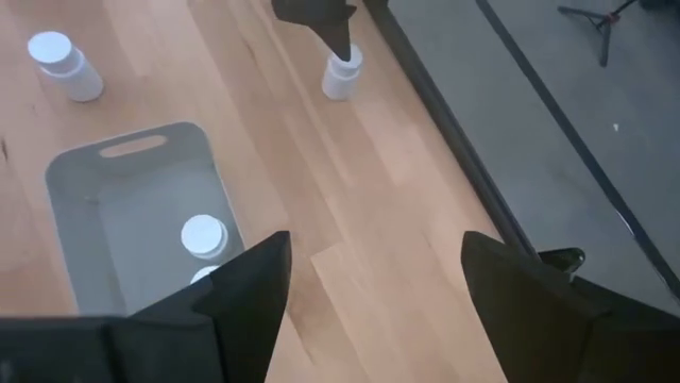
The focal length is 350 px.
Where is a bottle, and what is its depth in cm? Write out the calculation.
Position in the image: (62, 62)
Endpoints: (52, 79), (80, 51)
Size in pixels = √((80 − 52)² + (79 − 51)²) = 40 px
Actual size ≈ 4.0 cm
Distance = focal length × actual size / size in pixels = 350 × 4.0 / 40 = 35.0 cm
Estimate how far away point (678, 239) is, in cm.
167.3
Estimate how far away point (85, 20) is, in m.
0.42
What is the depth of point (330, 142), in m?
0.45
